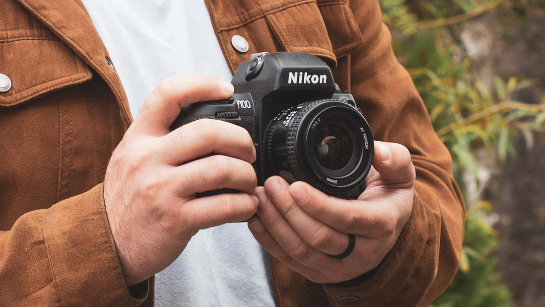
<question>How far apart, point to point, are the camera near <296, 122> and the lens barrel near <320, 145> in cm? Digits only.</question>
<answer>2.6</answer>
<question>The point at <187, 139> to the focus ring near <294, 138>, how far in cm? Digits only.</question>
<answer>7.4</answer>
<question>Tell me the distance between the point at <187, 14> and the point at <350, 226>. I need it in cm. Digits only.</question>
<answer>21.5</answer>
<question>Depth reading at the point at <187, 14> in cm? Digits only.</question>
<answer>67.1</answer>
